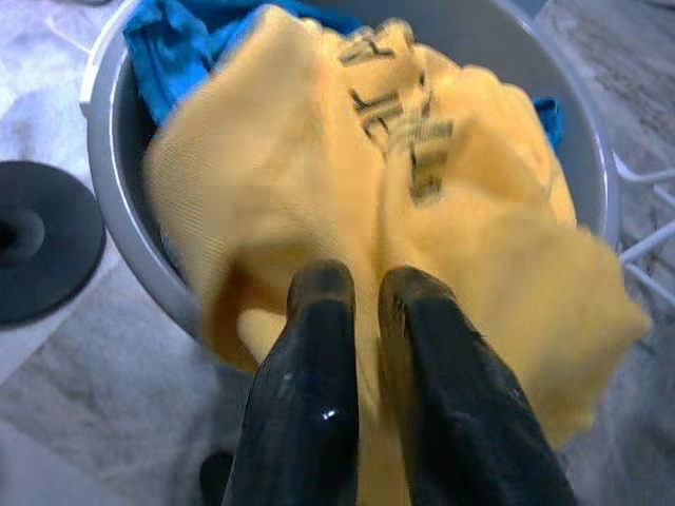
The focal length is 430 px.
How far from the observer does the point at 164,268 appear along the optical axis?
167 mm

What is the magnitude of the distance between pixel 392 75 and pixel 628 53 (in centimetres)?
128.4

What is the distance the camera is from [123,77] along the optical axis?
0.21m

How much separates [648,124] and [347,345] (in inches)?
52.06

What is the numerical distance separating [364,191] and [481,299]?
0.05 metres

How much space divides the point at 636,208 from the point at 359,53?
40.20 inches

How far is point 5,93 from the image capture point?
76.1cm

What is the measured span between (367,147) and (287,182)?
42 millimetres

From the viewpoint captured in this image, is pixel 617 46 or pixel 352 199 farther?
pixel 617 46

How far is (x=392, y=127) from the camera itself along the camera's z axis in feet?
0.61

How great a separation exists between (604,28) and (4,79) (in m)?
1.40

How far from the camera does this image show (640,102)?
1103mm

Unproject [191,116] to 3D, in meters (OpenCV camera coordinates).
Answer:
(-0.050, -0.046, 0.141)

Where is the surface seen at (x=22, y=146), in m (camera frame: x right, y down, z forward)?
(-0.557, -0.189, 0.742)

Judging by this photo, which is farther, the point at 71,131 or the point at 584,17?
the point at 584,17

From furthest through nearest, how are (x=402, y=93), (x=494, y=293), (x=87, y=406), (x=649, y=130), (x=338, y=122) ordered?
(x=649, y=130) > (x=87, y=406) > (x=402, y=93) > (x=338, y=122) > (x=494, y=293)

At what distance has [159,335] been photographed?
678 mm

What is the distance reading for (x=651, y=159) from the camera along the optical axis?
1049 millimetres

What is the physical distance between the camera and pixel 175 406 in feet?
2.14

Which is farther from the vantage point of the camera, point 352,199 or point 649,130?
point 649,130

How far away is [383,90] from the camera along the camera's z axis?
20.1cm

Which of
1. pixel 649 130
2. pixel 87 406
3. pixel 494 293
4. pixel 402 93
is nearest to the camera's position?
pixel 494 293

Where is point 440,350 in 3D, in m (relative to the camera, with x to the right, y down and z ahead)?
(0.015, 0.015, 0.065)
